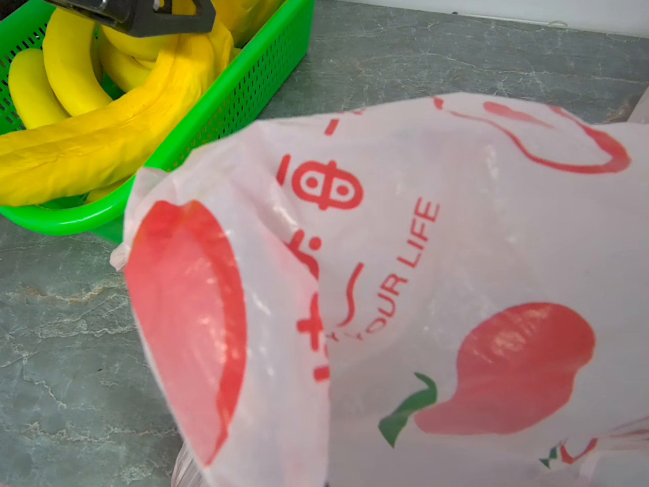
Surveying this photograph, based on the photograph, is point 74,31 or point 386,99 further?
point 386,99

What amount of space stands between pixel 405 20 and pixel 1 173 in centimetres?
42.9

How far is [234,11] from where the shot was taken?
11.51 inches

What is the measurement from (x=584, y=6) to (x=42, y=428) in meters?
0.624

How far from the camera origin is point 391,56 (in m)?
0.395

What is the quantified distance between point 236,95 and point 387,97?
16.5 cm

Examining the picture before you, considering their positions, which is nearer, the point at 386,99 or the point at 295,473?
the point at 295,473

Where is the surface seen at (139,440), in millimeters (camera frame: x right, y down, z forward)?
(-127, 126, 225)

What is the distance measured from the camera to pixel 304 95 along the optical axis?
372 mm

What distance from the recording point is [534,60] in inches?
15.13

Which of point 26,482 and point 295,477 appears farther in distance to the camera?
point 26,482

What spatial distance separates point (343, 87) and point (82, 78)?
0.248 m

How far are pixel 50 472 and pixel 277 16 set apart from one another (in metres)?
0.355

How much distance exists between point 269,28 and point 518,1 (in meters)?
0.311

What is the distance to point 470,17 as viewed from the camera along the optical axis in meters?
0.421

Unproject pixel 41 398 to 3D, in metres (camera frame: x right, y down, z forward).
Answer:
(-0.213, 0.109, 0.236)

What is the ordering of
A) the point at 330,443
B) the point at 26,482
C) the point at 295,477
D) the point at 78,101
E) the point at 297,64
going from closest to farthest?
the point at 295,477
the point at 330,443
the point at 26,482
the point at 78,101
the point at 297,64

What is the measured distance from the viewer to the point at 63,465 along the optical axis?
0.713 feet

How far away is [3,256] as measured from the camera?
289 millimetres

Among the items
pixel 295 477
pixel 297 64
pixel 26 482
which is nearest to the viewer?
pixel 295 477

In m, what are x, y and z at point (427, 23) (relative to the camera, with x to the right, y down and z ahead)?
(0.117, -0.240, 0.420)

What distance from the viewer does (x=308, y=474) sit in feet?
0.230

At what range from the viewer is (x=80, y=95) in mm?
251
